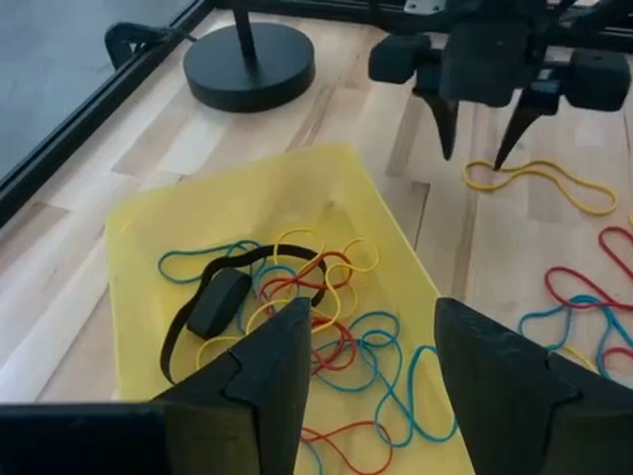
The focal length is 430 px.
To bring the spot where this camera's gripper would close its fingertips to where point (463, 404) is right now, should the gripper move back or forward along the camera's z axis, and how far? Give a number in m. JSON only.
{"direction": "back", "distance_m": 0.023}

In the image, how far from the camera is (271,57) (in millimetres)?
494

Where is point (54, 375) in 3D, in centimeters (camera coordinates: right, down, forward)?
(-18.3, 9.7, 30.5)

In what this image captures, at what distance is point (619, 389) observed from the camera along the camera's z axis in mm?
60

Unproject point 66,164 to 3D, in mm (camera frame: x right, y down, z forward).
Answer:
(-252, -74, 442)

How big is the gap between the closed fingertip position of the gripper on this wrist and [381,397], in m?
0.188

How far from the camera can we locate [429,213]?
37.0 cm

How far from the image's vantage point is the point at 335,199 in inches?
14.80

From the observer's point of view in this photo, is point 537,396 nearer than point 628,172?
Yes

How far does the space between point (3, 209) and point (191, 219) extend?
18.8cm

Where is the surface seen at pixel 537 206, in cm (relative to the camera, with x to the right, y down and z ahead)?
(19.5, -2.7, 36.7)

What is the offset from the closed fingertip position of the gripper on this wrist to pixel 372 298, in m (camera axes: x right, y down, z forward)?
(0.027, 0.026, 0.211)

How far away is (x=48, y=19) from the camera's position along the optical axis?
2.508 meters

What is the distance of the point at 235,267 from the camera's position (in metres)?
0.336

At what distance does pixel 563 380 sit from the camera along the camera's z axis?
6.2 centimetres

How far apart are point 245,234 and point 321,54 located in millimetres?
293

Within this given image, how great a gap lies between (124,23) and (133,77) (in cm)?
7.6

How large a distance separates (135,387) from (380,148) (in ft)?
0.986

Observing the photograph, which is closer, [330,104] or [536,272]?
[536,272]

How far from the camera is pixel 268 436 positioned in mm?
64

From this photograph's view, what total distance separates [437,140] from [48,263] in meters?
0.372

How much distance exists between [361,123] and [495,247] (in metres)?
0.195

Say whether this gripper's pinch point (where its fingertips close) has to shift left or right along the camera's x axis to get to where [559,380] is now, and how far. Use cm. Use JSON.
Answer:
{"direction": "right", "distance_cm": 2.2}

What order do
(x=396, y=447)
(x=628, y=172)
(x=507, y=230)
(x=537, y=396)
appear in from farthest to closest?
(x=628, y=172) > (x=507, y=230) > (x=396, y=447) > (x=537, y=396)

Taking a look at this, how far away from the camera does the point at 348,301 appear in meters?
0.320

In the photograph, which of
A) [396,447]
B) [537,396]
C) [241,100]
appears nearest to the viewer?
[537,396]

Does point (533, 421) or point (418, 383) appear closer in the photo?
point (533, 421)
